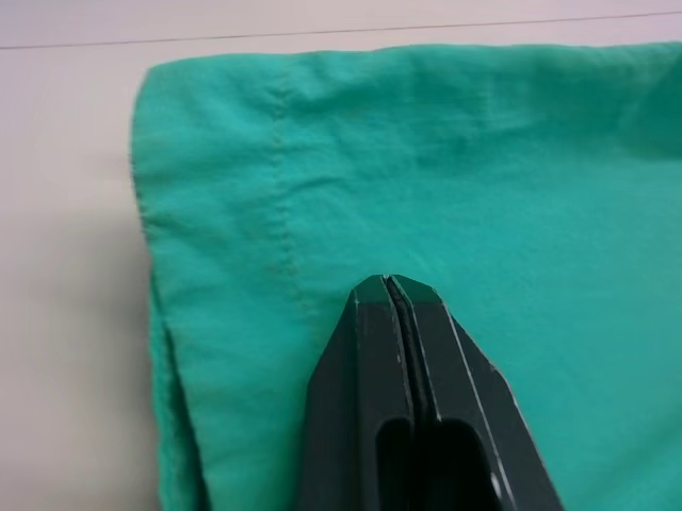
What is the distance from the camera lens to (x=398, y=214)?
0.105 meters

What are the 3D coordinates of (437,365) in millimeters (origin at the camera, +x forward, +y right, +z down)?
(63, 15, 17)

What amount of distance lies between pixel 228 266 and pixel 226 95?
0.042 metres

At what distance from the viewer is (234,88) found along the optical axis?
3.93 inches

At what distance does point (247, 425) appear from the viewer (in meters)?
0.074

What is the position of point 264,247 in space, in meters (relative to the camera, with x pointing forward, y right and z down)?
(0.092, -0.016, -0.002)

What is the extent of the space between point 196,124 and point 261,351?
5.3 cm

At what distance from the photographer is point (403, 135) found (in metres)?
0.109

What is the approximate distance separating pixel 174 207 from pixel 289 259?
0.087 ft

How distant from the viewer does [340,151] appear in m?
0.104

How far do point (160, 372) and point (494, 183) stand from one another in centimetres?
9.3

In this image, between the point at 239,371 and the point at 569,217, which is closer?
the point at 239,371

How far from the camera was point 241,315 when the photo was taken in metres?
0.084

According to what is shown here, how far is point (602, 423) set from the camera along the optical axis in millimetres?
90

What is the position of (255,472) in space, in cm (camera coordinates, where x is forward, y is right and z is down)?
(7.1, -1.4, 3.7)

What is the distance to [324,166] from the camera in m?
0.102

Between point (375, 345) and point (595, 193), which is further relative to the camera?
point (595, 193)

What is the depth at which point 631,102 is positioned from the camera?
4.82 inches

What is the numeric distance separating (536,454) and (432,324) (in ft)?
0.077

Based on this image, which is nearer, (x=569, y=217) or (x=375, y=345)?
(x=375, y=345)

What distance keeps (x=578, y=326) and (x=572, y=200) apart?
0.122 feet
